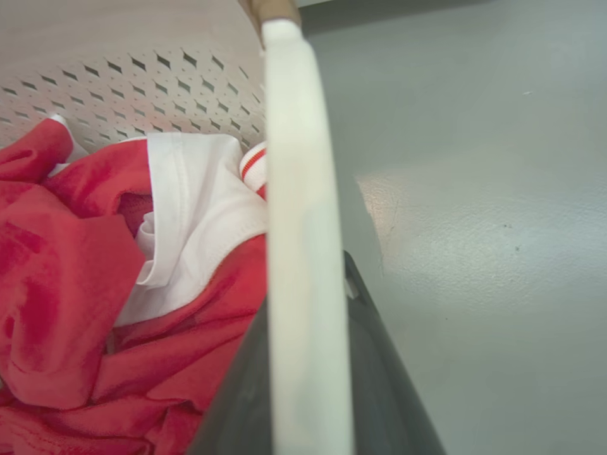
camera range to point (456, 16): 20.2 centimeters
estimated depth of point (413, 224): 19.9 centimeters
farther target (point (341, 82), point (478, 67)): point (341, 82)
